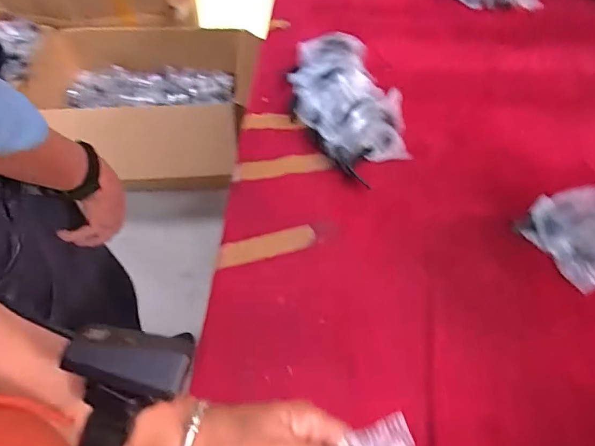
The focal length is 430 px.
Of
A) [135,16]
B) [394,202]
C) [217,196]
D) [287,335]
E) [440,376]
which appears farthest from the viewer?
[135,16]

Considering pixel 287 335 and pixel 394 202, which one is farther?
pixel 394 202

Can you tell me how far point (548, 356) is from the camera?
18.49 inches

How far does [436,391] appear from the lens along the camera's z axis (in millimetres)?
453

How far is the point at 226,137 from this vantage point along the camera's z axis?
50.06 inches

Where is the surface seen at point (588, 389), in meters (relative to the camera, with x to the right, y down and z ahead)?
(0.321, 0.183, 0.441)

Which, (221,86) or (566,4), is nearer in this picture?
(566,4)

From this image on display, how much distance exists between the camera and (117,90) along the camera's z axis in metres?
1.69

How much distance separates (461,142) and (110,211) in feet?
1.77

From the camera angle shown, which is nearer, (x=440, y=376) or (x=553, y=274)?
(x=440, y=376)

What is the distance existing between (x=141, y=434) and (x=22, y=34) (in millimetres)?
1826

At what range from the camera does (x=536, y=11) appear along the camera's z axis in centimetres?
96.6

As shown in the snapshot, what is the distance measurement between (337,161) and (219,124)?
27.45 inches

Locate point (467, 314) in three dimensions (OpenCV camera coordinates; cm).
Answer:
(21.4, 11.4, 51.4)

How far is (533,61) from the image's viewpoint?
78.8 cm

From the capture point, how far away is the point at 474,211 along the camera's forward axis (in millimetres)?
610

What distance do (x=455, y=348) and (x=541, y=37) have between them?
842 millimetres

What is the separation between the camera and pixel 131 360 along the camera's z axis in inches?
10.08

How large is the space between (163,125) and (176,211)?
1.084 feet

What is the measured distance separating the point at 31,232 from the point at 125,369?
414mm

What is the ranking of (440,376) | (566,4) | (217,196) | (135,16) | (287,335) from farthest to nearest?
(135,16)
(217,196)
(566,4)
(287,335)
(440,376)

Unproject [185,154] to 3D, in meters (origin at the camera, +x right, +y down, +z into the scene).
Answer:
(-0.341, -0.212, 1.352)

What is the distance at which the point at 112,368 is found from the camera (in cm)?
25.4
